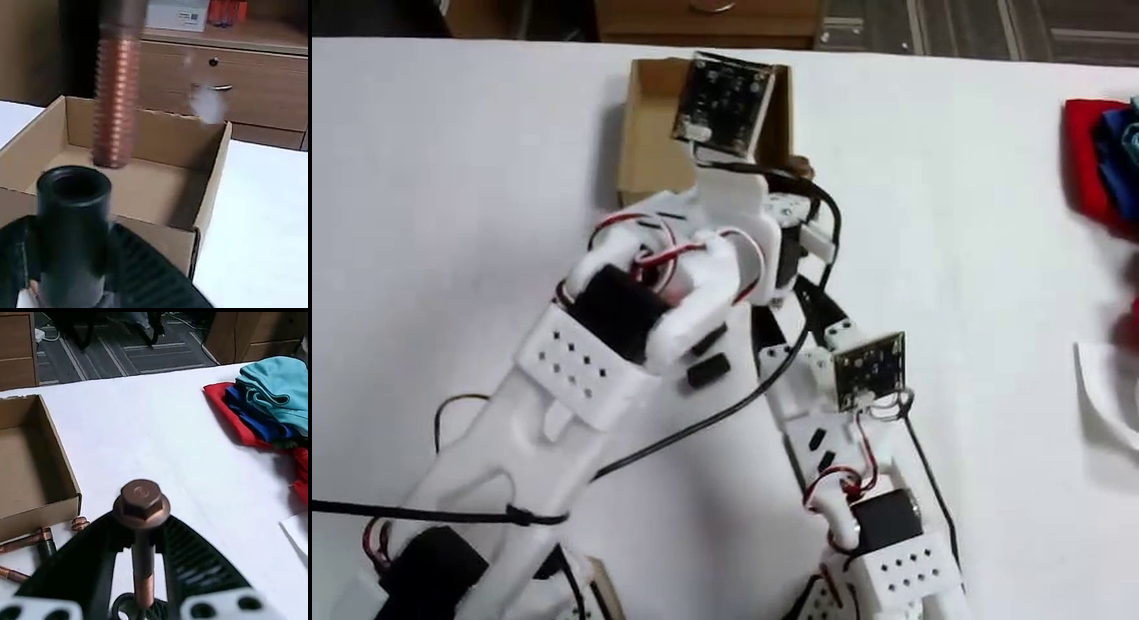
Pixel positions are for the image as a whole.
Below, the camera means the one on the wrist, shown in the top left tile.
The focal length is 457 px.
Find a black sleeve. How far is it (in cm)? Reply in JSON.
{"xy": [74, 242], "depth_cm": 12.1}
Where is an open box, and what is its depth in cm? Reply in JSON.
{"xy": [5, 197], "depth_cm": 30.3}
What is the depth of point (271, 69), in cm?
109.9
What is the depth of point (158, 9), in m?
1.190
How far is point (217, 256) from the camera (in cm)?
31.9
